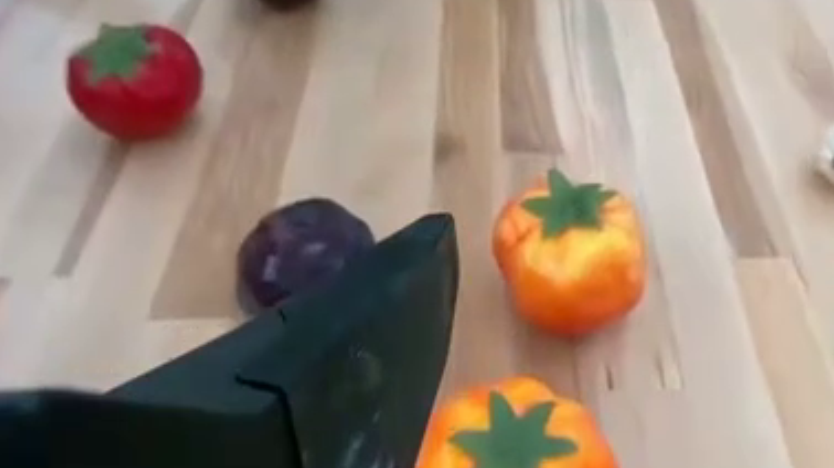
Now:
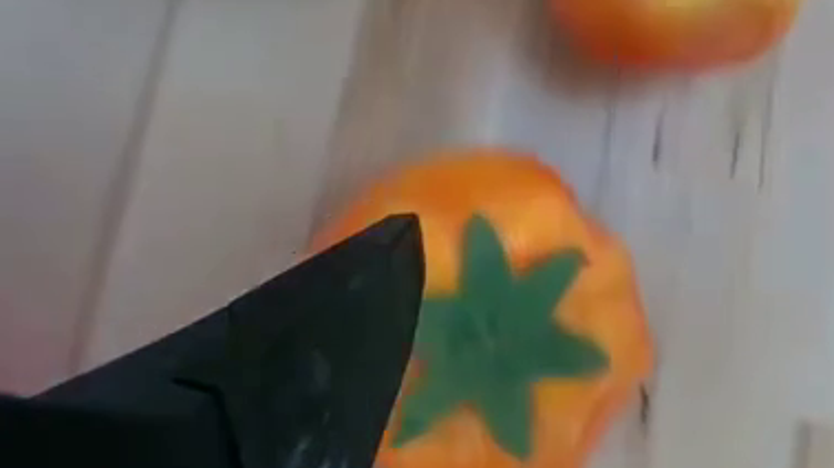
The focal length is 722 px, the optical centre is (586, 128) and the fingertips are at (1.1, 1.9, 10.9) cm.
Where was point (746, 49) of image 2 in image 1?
[625, 295]
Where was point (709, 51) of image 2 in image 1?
[603, 300]
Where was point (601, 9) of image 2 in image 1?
[539, 294]
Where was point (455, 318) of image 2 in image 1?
[490, 442]
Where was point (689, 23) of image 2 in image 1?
[583, 284]
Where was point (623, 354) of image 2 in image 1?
[589, 446]
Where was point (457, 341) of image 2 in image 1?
[493, 453]
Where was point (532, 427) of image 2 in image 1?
out of view
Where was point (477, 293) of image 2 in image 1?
[499, 428]
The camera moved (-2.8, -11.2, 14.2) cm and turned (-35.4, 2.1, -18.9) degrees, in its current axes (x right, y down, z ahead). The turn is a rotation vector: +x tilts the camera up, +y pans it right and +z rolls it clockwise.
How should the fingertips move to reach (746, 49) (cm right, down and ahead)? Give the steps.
In image 1: (625, 295)
Lens distortion: small
Corrected for the turn = (625, 295) rotated by (35.4, -2.1, 18.9) degrees = (618, -161)
Parallax in y = -161 - 49 = -210 px
Pixels from centre = -161 - 128 = -289 px
Depth = (focal length × move down - pixels from centre × move ahead) / parallax = (722 × (-11.2) - (-289) × 14.2) / (-210) = (-8086.4 - (-4103.8)) / (-210) = -3982.6 / (-210) = 19.0 cm
Right of the camera = (x - centre x) × depth / focal length = (746 - 586) × 19.0 / 722 = 4.2 cm
Down from the camera = (y - centre y) × depth / focal length = (49 - 128) × 19.0 / 722 = -2.1 cm
Offset = (right, down, depth) - fingertips = (4.2, -2.1, 19.0) - (1.1, 1.9, 10.9) = (3.1, -4.0, 8.1) cm
Between the fingers? no
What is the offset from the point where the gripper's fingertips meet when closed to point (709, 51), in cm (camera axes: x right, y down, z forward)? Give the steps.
In image 1: (603, 300)
Lens distortion: small
Corrected for the turn = (603, 300) rotated by (35.4, -2.1, 18.9) degrees = (595, -164)
Parallax in y = -164 - 51 = -215 px
Pixels from centre = -164 - 128 = -292 px
Depth = (focal length × move down - pixels from centre × move ahead) / parallax = (722 × (-11.2) - (-292) × 14.2) / (-215) = (-8086.4 - (-4146.4)) / (-215) = -3940 / (-215) = 18.3 cm
Right of the camera = (x - centre x) × depth / focal length = (709 - 586) × 18.3 / 722 = 3.1 cm
Down from the camera = (y - centre y) × depth / focal length = (51 - 128) × 18.3 / 722 = -2.0 cm
Offset = (right, down, depth) - fingertips = (3.1, -2.0, 18.3) - (1.1, 1.9, 10.9) = (2.0, -3.9, 7.4) cm
Between the fingers? no
